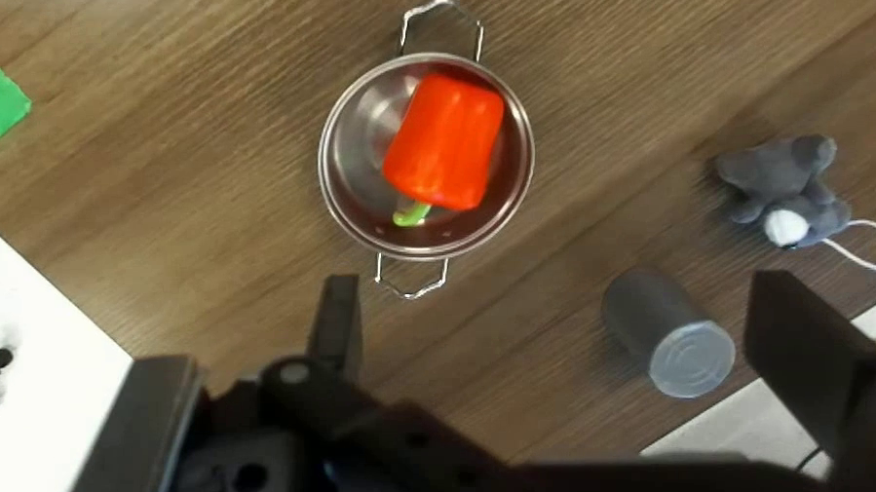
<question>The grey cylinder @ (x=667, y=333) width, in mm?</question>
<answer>It measures about 41 millimetres.</answer>
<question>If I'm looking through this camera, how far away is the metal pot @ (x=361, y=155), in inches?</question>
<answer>Around 13.6 inches.</answer>
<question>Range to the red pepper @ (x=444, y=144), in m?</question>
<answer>Somewhere near 0.317 metres.</answer>
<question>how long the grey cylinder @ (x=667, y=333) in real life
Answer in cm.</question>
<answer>Roughly 7.6 centimetres at its longest.</answer>
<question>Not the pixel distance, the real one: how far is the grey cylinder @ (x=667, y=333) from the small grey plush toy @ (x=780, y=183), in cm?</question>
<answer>That's roughly 9.9 centimetres.</answer>
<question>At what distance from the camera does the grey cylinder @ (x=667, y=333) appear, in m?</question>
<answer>0.337 metres, roughly.</answer>
